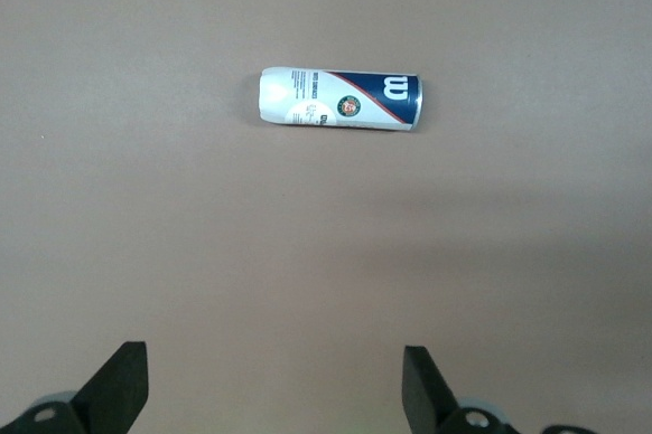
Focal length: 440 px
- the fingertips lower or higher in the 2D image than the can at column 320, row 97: lower
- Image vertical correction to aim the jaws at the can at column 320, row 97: up
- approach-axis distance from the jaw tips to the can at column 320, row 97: 413 mm
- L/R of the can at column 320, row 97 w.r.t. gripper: right
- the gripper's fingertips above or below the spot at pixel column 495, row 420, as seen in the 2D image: above
